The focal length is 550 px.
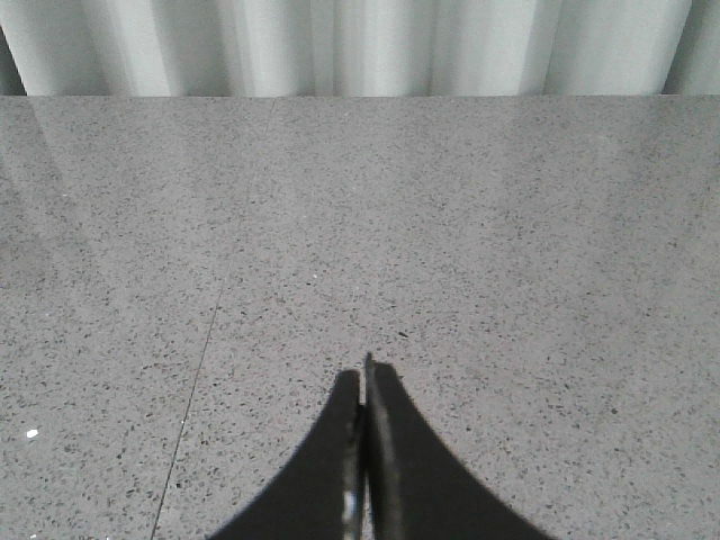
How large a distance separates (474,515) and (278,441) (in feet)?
0.81

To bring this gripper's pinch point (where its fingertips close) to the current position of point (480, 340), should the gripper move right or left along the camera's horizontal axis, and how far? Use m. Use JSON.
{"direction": "right", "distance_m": 0.075}

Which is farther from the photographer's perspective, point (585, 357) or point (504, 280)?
point (504, 280)

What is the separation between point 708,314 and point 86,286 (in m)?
0.42

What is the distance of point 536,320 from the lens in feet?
1.19

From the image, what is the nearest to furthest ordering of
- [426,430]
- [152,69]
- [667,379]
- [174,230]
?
[426,430]
[667,379]
[174,230]
[152,69]

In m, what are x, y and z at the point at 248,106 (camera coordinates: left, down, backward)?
(0.118, -0.164, -0.606)

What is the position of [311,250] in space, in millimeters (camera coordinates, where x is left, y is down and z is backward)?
(34, -5, -417)

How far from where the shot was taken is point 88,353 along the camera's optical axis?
13.37 inches

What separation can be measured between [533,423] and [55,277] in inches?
12.98

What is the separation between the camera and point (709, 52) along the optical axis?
0.62 metres

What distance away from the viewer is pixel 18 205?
46.0cm

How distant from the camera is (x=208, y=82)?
2.105 ft

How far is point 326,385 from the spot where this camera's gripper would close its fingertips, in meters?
0.21

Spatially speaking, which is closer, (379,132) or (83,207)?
(83,207)

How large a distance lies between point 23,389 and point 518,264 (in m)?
0.33

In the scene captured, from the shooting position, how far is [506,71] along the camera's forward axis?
2.021ft

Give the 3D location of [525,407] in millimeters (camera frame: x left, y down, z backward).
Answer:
(-95, 84, -312)

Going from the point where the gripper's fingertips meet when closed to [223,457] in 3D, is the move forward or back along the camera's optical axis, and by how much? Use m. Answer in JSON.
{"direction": "forward", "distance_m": 0.171}

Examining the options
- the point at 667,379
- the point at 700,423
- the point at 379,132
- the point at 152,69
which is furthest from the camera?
the point at 152,69

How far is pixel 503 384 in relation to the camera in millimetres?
324

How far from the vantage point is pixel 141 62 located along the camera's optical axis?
60.6cm

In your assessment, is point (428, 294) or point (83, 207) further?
point (83, 207)

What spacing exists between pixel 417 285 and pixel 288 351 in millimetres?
104

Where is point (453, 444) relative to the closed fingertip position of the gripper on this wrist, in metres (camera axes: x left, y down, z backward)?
(-0.048, 0.067, -0.177)

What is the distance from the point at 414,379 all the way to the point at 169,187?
283 millimetres

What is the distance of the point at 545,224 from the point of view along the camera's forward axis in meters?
0.44
